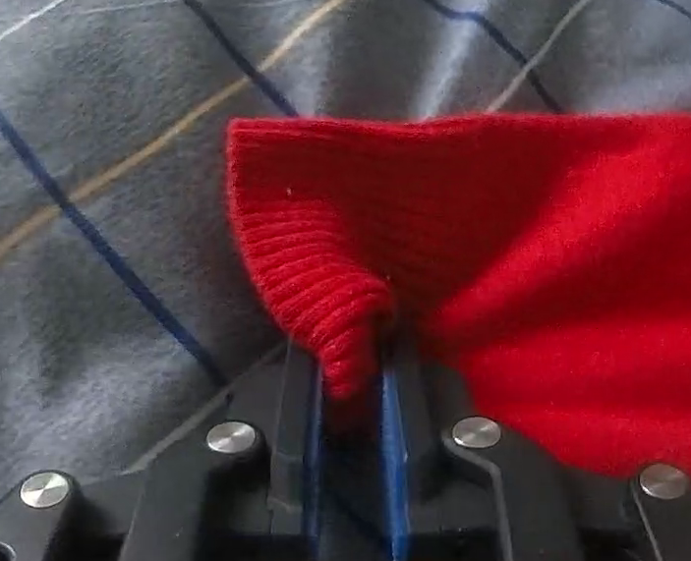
Input: Is the gap between the camera and the spot at (x=474, y=346) smaller than 20 cm? Answer yes or no.
Output: Yes
Input: Is the gap between the camera and the spot at (x=239, y=149) smaller than 6.6 cm? Answer yes or no.
Output: No
Input: Is the gap between the camera and the spot at (x=531, y=418) smaller than 6.4 cm? Answer yes or no.
Output: No
Input: Is the gap between the camera and the spot at (x=9, y=194) smaller than 7.4 cm? Answer yes or no.
Output: No
Input: Is the gap between the camera and the spot at (x=333, y=33) smaller than 30 cm? Answer yes or no.
Output: Yes
